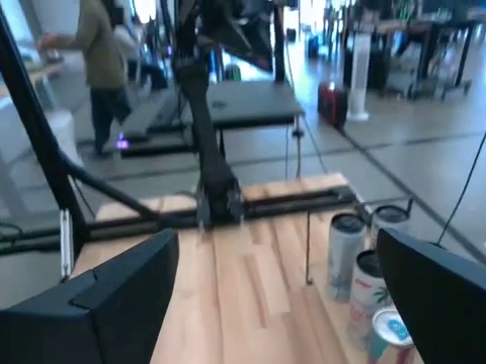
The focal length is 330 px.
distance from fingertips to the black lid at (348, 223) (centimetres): 44.8
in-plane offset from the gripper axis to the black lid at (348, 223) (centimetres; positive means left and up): (-14.7, -19.0)
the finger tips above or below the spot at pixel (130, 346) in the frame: above
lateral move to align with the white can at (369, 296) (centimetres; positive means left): -14.9
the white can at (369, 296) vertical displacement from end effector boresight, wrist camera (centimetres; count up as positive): -24.3
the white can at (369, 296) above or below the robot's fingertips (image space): below
